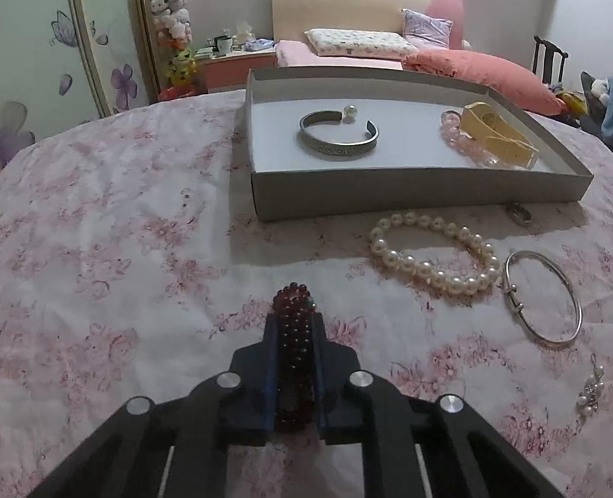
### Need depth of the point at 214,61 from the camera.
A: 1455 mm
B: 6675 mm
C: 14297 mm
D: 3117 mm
A

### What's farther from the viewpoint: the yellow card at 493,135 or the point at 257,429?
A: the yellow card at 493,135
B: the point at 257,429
A

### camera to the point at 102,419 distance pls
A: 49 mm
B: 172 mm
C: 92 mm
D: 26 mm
C

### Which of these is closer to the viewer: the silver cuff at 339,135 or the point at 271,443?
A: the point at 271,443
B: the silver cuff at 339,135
A

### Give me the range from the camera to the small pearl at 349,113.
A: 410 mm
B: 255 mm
B

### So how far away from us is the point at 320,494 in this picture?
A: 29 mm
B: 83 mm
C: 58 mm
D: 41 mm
B

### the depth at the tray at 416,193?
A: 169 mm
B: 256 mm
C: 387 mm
A

